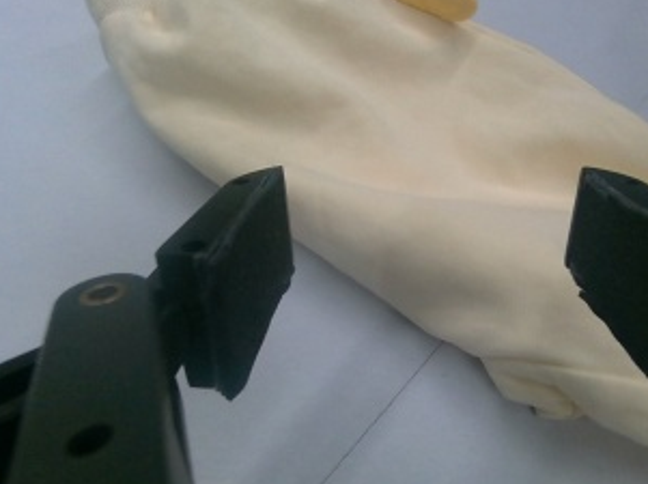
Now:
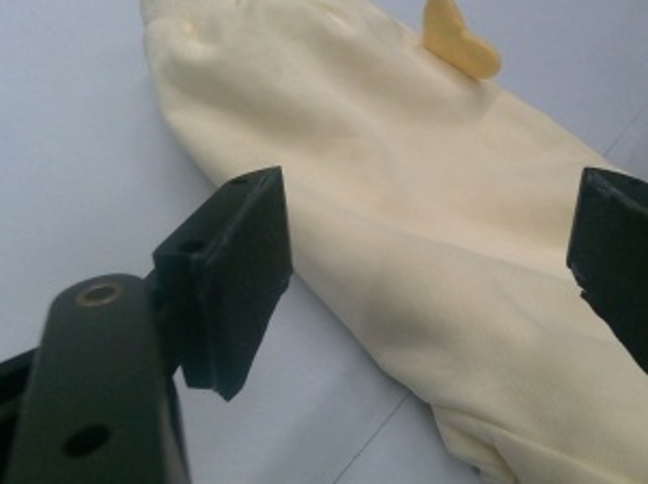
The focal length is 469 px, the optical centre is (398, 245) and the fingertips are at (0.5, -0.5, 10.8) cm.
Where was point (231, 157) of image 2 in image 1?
[223, 150]
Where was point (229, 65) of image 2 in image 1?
[203, 49]
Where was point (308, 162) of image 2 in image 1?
[304, 140]
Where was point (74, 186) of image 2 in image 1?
[56, 186]
